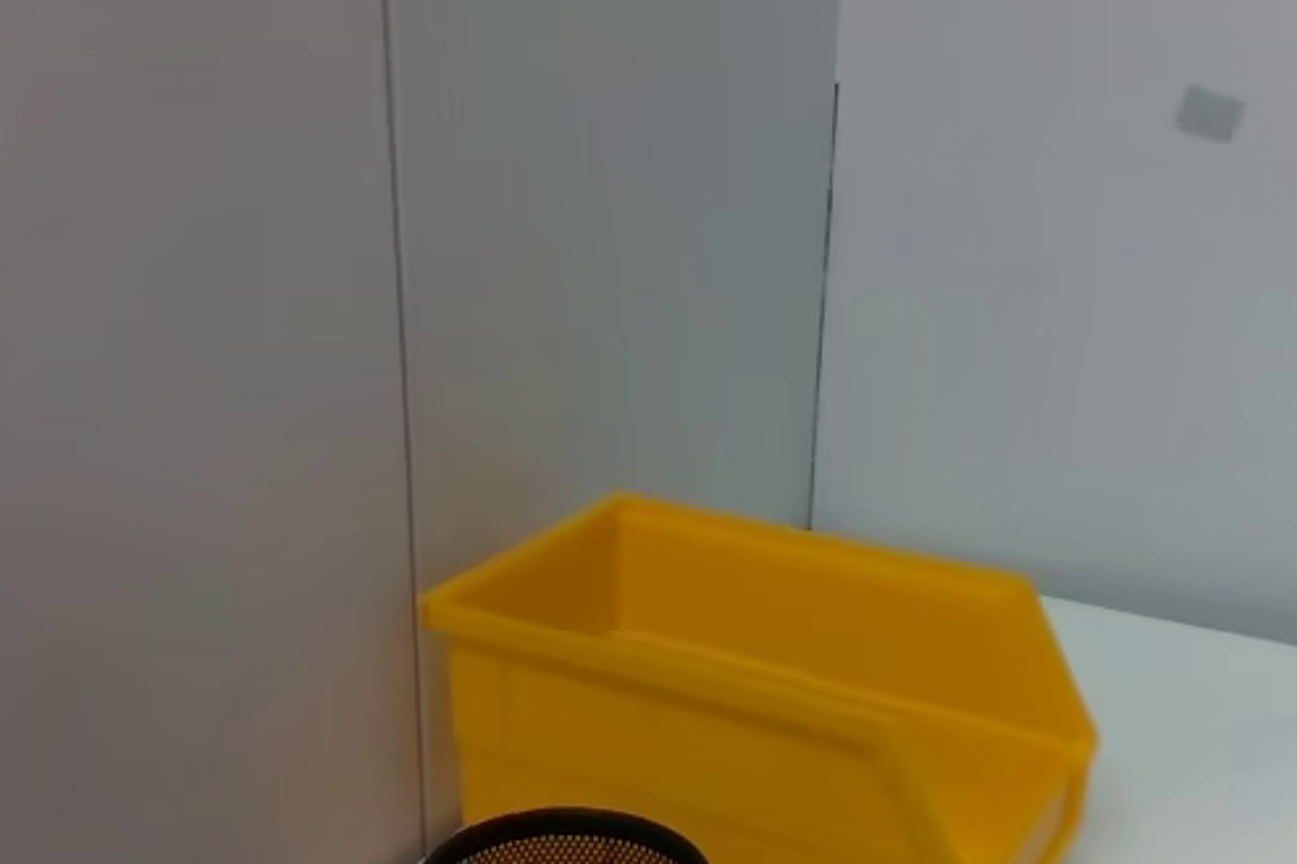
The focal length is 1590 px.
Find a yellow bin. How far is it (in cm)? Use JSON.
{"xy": [849, 718], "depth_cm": 49.9}
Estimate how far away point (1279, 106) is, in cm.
80.4
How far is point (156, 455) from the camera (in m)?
0.470
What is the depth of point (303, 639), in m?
0.548
